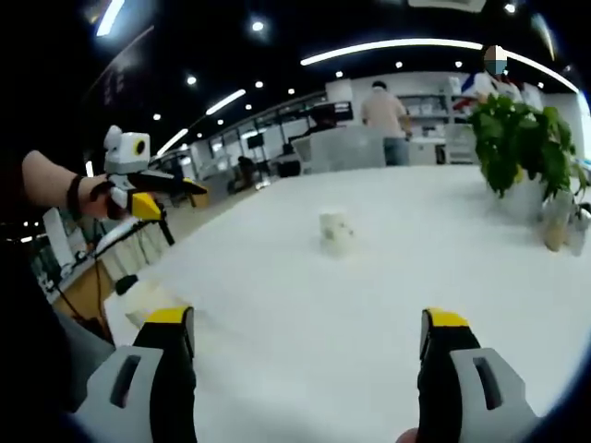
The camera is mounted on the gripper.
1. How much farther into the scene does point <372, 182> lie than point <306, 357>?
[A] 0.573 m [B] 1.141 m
[A]
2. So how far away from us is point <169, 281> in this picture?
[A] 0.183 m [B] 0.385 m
[B]
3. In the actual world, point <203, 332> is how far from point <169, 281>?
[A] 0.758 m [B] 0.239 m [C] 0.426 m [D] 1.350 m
[B]
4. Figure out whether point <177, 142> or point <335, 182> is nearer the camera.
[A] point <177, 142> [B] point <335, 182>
[B]
